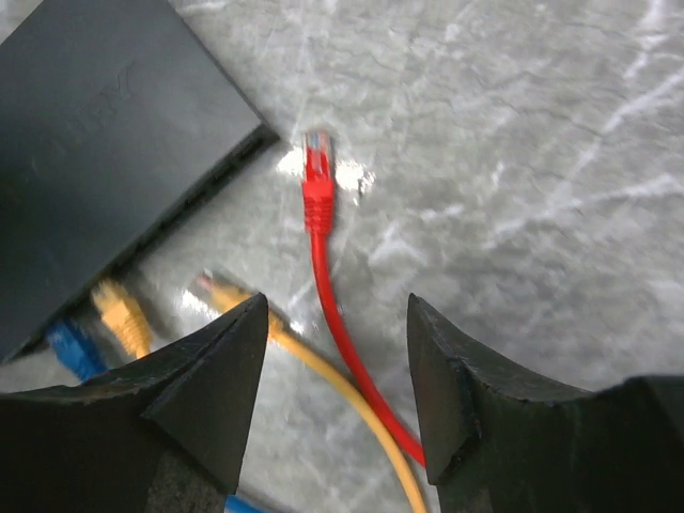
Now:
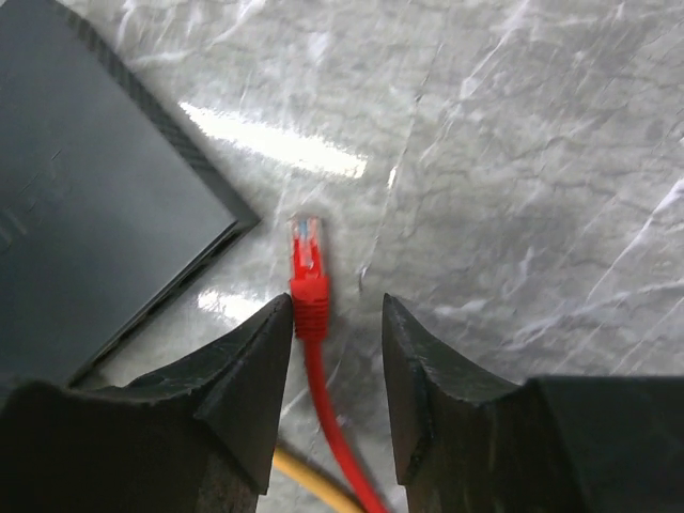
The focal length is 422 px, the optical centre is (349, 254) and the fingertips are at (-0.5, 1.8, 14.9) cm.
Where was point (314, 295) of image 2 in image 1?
[322, 194]
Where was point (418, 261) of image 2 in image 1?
[408, 172]
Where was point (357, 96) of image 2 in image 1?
[362, 38]
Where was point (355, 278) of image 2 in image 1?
[356, 185]
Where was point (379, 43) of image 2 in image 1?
out of view
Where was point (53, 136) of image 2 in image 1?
[120, 55]
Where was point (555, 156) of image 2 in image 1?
[521, 87]
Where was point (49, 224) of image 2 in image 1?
[111, 126]
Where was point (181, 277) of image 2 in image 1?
[212, 173]
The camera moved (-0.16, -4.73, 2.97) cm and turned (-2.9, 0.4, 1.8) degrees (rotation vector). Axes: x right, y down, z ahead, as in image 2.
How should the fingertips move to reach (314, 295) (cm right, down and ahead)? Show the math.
In image 1: (322, 194)
Lens distortion: small
Corrected for the turn = (322, 194) rotated by (2.9, -0.4, -1.8) degrees = (317, 173)
Disparity in y = 173 − 295 = -122 px
Pixels from centre = 173 − 254 = -81 px
Depth = (focal length × move down − pixels from centre × move ahead) / disparity = (422 × (-4.73) − (-81) × 2.97) / (-122) = (-1996.06 − (-240.57)) / (-122) = -1755.49 / (-122) = 14.4 cm
Right of the camera = (x − centre x) × depth / focal length = (314 − 349) × 14.4 / 422 = -1.2 cm
Down from the camera = (y − centre y) × depth / focal length = (295 − 254) × 14.4 / 422 = 1.4 cm
From the fingertips = (right, down, depth) − fingertips = (-1.2, 1.4, 14.4) − (-0.5, 1.8, 14.9) = (-0.7, -0.4, -0.5) cm
Between the fingers? yes
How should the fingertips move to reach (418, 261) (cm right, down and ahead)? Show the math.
In image 1: (408, 172)
Lens distortion: small
Corrected for the turn = (408, 172) rotated by (2.9, -0.4, -1.8) degrees = (403, 148)
Disparity in y = 148 − 261 = -113 px
Pixels from centre = 148 − 254 = -106 px
Depth = (focal length × move down − pixels from centre × move ahead) / disparity = (422 × (-4.73) − (-106) × 2.97) / (-113) = (-1996.06 − (-314.82)) / (-113) = -1681.24 / (-113) = 14.9 cm
Right of the camera = (x − centre x) × depth / focal length = (418 − 349) × 14.9 / 422 = 2.4 cm
Down from the camera = (y − centre y) × depth / focal length = (261 − 254) × 14.9 / 422 = 0.2 cm
From the fingertips = (right, down, depth) − fingertips = (2.4, 0.2, 14.9) − (-0.5, 1.8, 14.9) = (2.9, -1.6, 0.0) cm
Between the fingers? maybe
